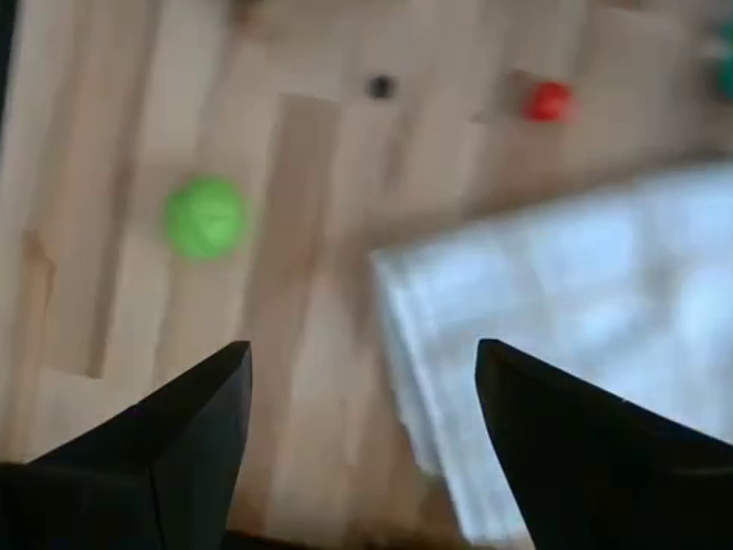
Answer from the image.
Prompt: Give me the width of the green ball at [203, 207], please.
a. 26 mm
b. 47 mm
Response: b

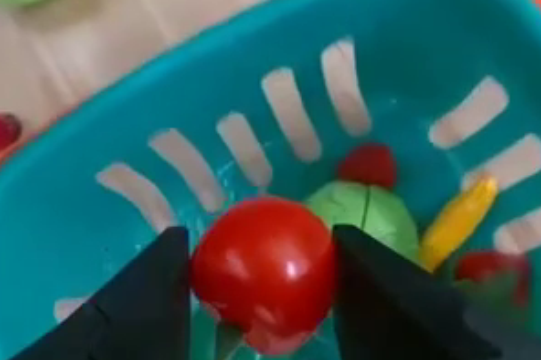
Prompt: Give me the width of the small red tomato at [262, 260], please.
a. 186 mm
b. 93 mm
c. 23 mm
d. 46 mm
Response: c

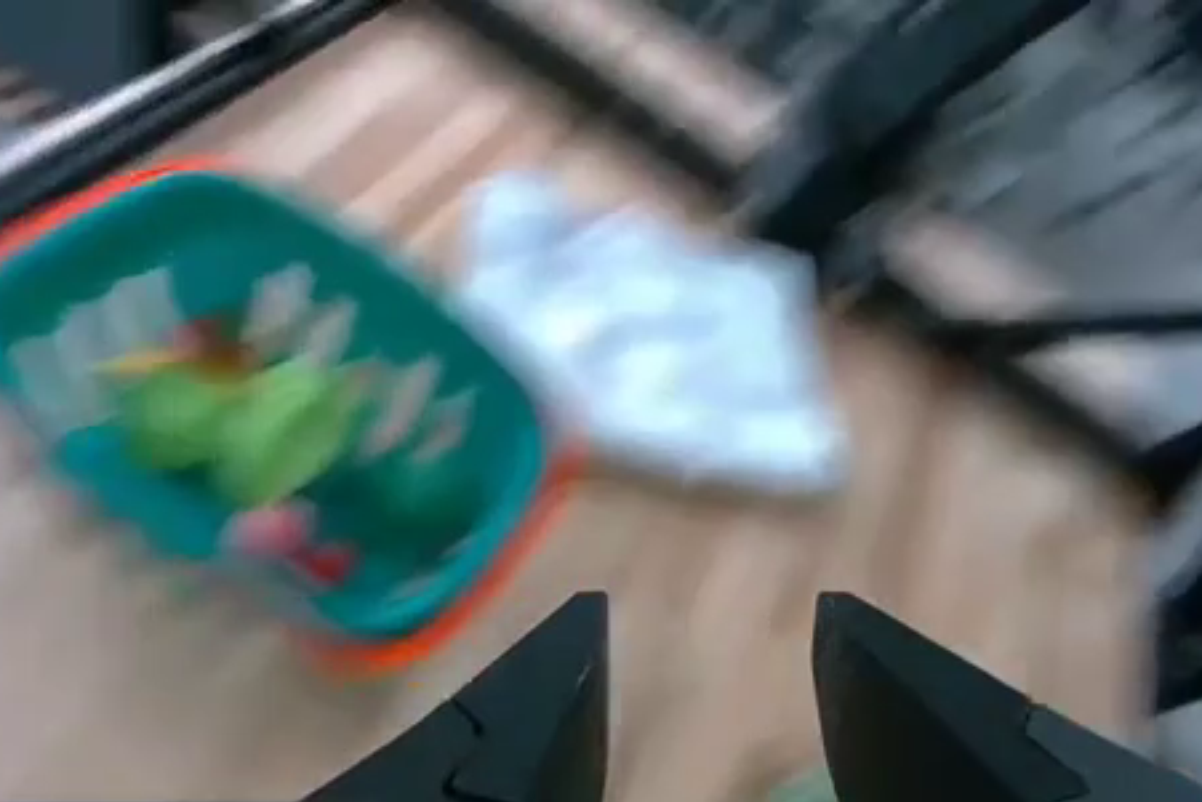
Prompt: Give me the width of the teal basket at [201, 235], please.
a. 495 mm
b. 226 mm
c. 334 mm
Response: b

